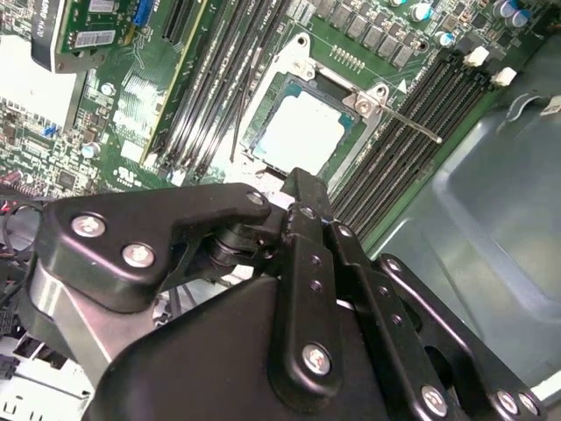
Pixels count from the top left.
1. How far back from the lens is the surface at (x=154, y=72) in m? Digits only.
0.22
2. How far back from the lens is the surface at (x=116, y=31) in m? Digits only.
0.18
3. How far back from the lens is the surface at (x=455, y=382) in m? Digits only.
0.09
4. How far back from the lens is the surface at (x=233, y=25) in m? Digits only.
0.20
5. How far back from the lens is the surface at (x=477, y=128) in m? Digits only.
0.22
6. How far back from the lens is the surface at (x=434, y=79) in m? Digits only.
0.21
7. What's the spatial distance between the surface at (x=477, y=128) and the surface at (x=215, y=132) in m? Digits only.
0.17
8. Could you estimate how far the surface at (x=215, y=132) is from the camera in m? Digits only.
0.23
